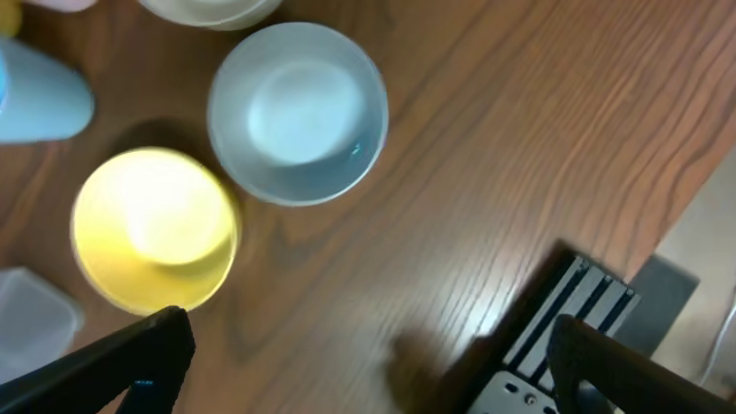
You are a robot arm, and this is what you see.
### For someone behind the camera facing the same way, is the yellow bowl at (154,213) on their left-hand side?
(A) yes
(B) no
A

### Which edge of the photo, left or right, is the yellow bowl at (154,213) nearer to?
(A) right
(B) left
B

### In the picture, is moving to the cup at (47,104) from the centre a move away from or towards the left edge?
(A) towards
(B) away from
A

